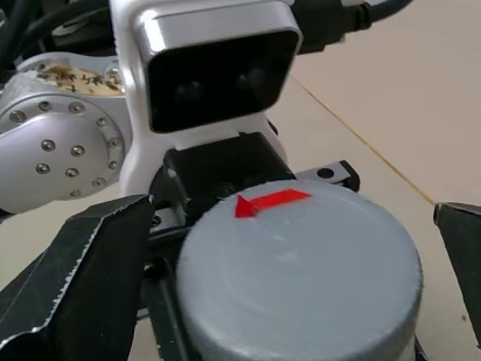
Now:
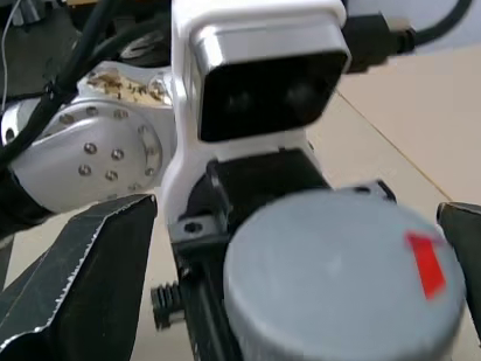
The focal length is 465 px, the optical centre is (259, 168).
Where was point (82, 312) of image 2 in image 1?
on the gripper
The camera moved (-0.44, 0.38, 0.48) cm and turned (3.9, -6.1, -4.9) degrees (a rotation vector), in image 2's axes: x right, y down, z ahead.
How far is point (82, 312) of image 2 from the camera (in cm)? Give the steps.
Same point in image 1: it moves with the camera, so can't triangulate
Depth by eye ≈ 6.4 cm
